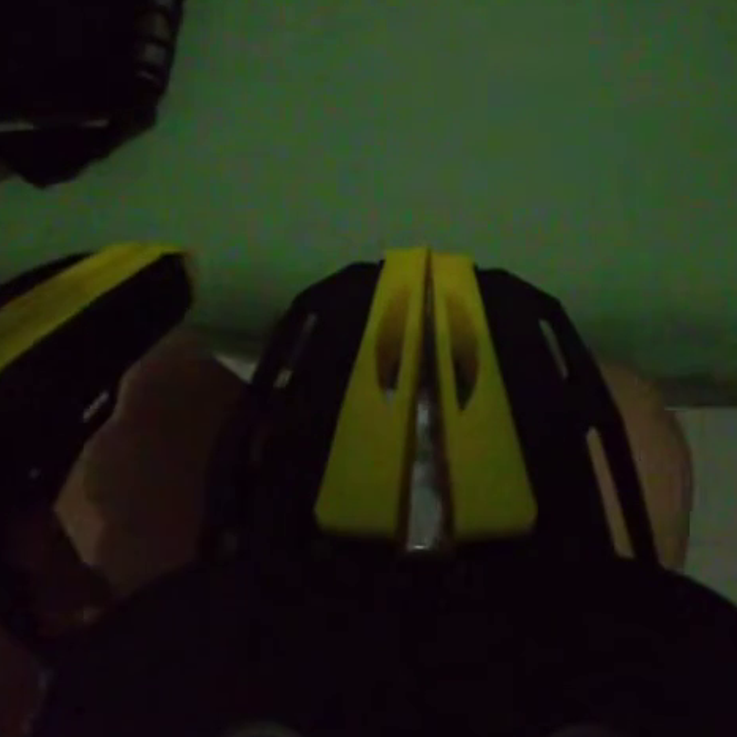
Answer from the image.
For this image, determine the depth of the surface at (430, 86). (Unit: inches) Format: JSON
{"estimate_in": 18.9}

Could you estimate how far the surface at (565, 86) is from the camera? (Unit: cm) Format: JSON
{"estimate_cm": 44.6}

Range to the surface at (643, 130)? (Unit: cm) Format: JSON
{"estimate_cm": 42.4}

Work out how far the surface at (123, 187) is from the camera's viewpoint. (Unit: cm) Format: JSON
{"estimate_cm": 55.0}

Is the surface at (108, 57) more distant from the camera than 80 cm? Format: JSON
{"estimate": false}

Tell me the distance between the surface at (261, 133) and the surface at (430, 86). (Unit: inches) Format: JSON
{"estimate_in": 9.0}

